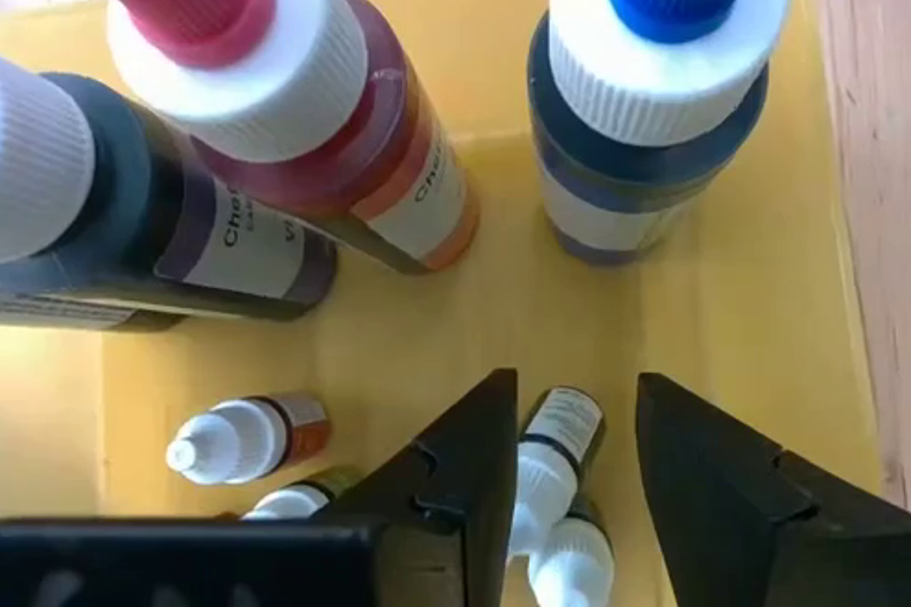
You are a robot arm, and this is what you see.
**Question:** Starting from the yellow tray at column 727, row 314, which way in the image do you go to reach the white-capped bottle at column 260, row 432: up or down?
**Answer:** Down.

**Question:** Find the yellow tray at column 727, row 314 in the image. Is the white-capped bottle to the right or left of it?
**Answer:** Left.

